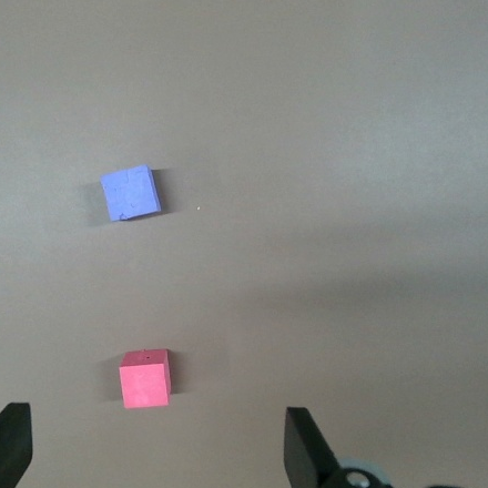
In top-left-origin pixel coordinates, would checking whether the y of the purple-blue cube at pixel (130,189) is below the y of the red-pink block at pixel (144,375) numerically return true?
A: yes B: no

A

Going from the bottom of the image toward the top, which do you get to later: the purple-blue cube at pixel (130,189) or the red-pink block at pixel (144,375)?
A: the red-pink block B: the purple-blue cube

B

